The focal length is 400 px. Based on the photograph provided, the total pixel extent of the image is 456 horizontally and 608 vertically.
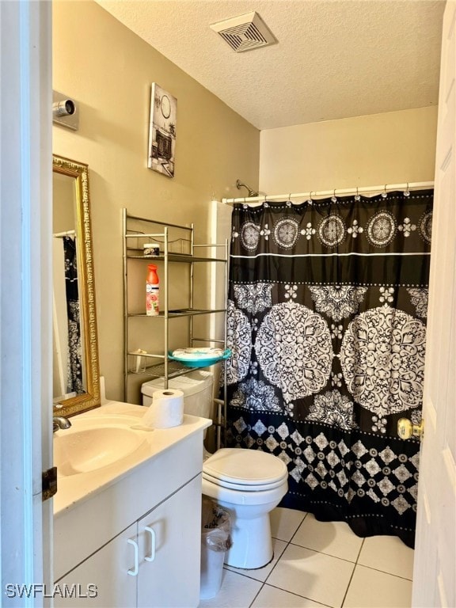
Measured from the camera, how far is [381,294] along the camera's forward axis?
213 cm

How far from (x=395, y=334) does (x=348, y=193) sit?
793 millimetres

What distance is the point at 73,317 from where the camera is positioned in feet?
5.23

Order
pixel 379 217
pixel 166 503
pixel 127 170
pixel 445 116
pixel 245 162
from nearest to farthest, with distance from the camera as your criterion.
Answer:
pixel 445 116 → pixel 166 503 → pixel 127 170 → pixel 379 217 → pixel 245 162

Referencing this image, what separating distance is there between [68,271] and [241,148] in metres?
1.64

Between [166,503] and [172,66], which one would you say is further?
[172,66]

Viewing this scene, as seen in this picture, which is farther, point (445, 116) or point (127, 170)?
point (127, 170)

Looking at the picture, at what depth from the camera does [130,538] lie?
116 cm

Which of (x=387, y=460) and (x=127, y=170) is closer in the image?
(x=127, y=170)

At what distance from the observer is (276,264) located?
2.38 meters

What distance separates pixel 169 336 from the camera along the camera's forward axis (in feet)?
7.06

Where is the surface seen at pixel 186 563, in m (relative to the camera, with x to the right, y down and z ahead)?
(-0.15, 0.93, 1.44)

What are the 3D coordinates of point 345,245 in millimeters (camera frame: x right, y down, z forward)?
(645, -324, 2219)

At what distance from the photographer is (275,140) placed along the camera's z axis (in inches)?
114

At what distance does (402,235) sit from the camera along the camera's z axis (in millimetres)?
2088

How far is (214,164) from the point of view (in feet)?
8.04

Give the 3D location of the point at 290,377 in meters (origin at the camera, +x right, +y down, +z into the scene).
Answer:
(0.37, 0.43, 2.35)

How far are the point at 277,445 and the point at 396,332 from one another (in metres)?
0.96

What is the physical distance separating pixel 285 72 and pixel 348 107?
23.8 inches

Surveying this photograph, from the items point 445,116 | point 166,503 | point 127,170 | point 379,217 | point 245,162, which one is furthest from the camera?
point 245,162

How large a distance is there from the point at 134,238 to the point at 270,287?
88 cm

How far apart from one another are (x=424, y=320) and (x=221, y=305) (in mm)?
1133

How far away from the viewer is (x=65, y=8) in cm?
147
